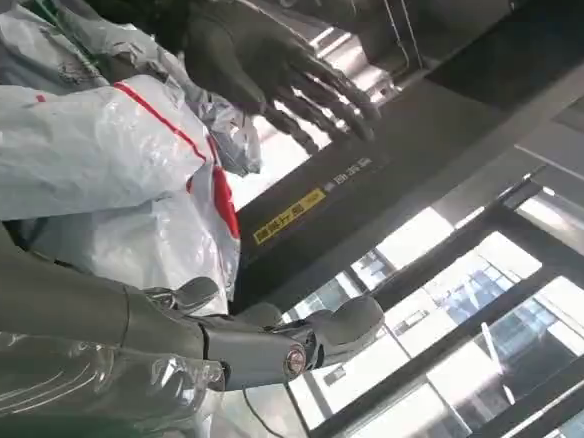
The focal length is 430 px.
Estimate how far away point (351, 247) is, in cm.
42.0
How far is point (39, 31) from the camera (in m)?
0.255
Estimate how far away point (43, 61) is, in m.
0.252
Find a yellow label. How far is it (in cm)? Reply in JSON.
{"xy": [308, 202], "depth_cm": 47.5}
